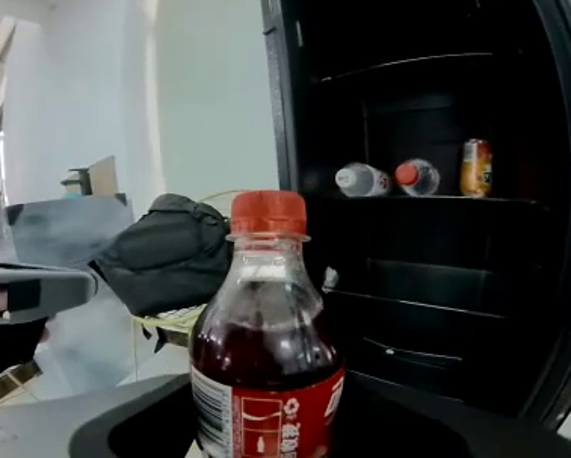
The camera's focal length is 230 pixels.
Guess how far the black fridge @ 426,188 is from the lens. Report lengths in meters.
~0.384 m

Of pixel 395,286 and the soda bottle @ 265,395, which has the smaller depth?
the soda bottle @ 265,395

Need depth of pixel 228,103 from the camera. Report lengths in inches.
~38.2 in

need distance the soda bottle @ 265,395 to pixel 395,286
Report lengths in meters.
~0.553 m

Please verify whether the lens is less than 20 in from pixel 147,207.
no

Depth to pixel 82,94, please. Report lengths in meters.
~0.962 m

